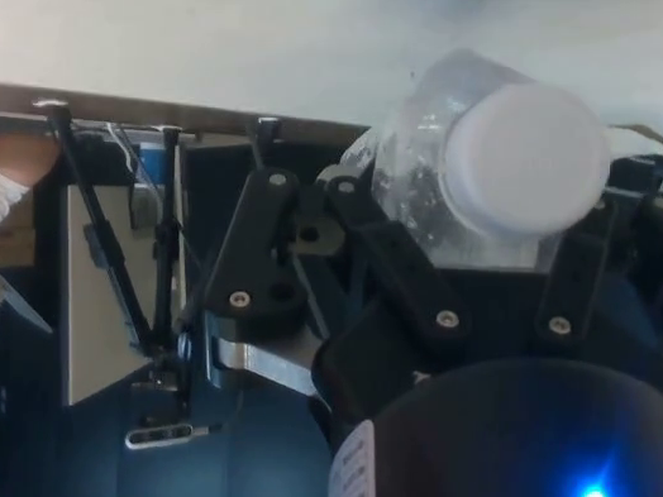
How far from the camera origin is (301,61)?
415 millimetres

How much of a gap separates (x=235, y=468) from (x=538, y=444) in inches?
77.61

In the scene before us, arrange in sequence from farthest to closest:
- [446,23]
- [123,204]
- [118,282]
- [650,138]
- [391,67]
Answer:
[123,204] → [118,282] → [650,138] → [391,67] → [446,23]

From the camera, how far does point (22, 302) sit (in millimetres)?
3214

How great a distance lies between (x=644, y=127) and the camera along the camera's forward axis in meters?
0.621

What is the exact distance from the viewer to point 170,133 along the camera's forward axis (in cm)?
119.9

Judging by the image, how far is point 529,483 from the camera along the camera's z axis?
101mm

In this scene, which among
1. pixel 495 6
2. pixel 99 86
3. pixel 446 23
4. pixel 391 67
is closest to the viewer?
pixel 495 6

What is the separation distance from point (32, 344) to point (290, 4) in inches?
127.20

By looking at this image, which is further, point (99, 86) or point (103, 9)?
point (99, 86)

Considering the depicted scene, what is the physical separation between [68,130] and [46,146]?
2.734 feet

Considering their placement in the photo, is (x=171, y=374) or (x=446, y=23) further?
(x=171, y=374)

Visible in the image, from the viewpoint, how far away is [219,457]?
2013 mm

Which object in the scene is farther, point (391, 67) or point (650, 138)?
point (650, 138)

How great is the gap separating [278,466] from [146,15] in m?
1.685

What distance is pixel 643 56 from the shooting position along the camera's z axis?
0.367 m

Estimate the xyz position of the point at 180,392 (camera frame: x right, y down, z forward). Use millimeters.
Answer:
(-203, 194, 1047)

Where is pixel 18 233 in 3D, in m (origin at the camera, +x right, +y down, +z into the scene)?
(-1.241, -0.060, 3.127)

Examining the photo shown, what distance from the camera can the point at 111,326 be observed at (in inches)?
53.47

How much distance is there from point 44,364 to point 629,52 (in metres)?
3.208

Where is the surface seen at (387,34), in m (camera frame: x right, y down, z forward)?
(0.025, -0.095, 0.343)

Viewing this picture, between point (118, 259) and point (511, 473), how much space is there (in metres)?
0.949

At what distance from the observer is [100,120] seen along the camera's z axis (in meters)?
1.154
